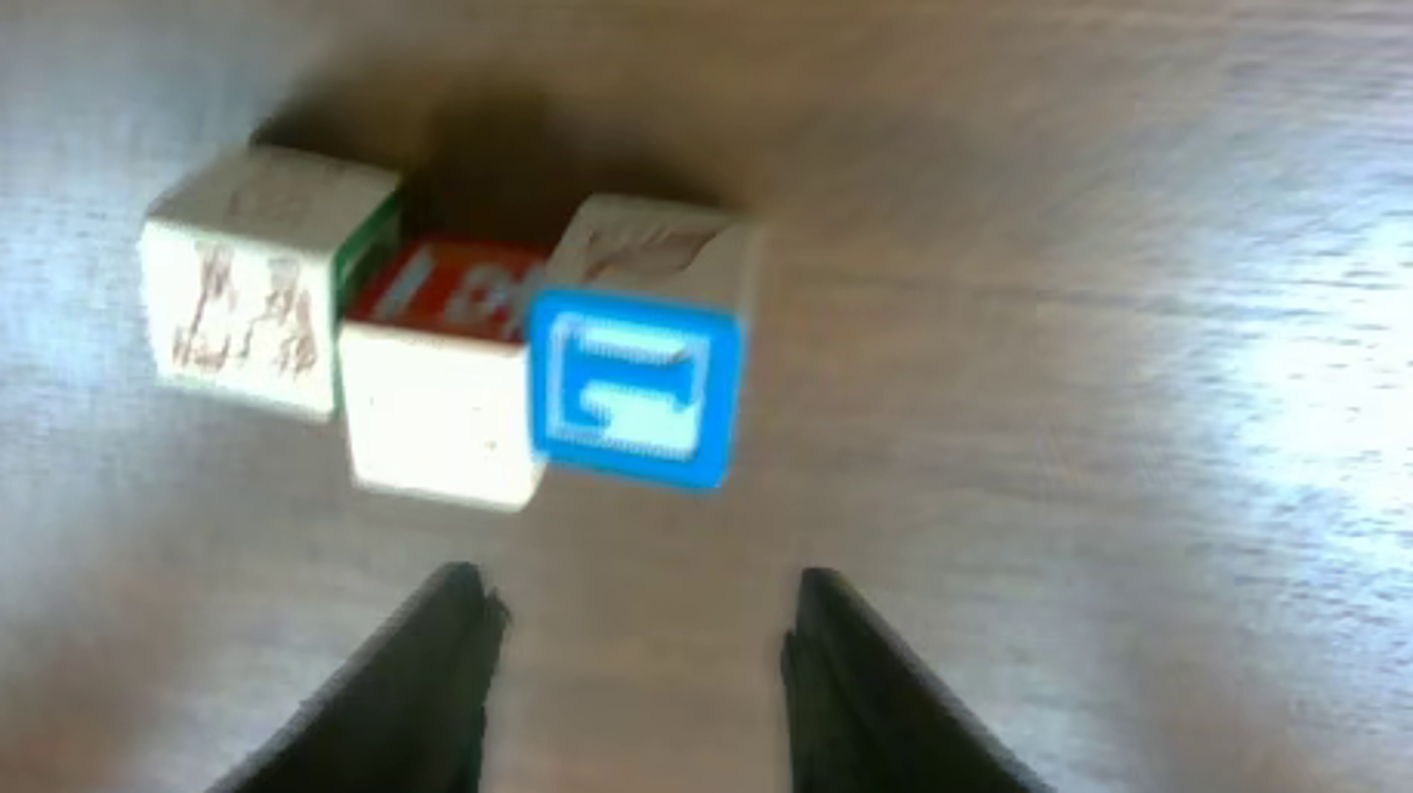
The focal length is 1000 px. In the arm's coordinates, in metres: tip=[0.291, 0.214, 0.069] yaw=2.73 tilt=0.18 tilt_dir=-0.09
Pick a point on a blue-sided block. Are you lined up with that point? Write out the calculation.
Blue-sided block: pixel (637, 359)
Going straight down, the gripper lands at: (696, 340)
Offset right in the image: about -0.008 m
Offset up in the image: about -0.005 m
Image right, in the arm's axes = (cos(yaw), sin(yaw)) = (cos(2.73), sin(2.73)) = (-0.916, 0.400)
Image up, in the arm's axes = (-sin(yaw), cos(yaw)) = (-0.400, -0.916)
Move = offset right * image right + offset up * image up = -0.008 * (-0.916, 0.400) + (-0.005) * (-0.400, -0.916) = (0.009, 0.001) m
New position = tip + move = (0.291, 0.214) + (0.009, 0.001) = (0.300, 0.215) m
Length of the move = sqrt(0.009^2 + 0.001^2) = 0.009 m
Lined up (within 0.02 m)? 0.009 < 0.02, so yes
